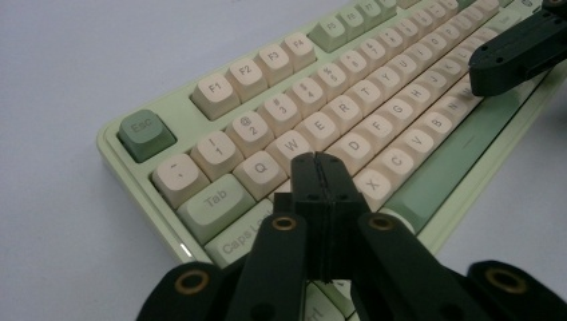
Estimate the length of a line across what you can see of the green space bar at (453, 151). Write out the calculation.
Actual size ≈ 1.6 cm
Edge pixels: (444, 143), (471, 165)
Size in pixels = sqrt((471 - 444)^2 + (165 - 143)^2) = 35 px
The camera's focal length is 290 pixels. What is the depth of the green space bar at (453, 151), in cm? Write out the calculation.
Depth = focal length * actual size / size in pixels = 290 * 1.6 / 35 = 13.3 cm
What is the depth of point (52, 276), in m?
0.124
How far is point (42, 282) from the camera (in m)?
0.122
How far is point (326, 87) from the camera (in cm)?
15.4
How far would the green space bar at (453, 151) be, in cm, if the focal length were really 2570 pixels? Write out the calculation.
Depth = focal length * actual size / size in pixels = 2570 * 1.6 / 35 = 117.5 cm
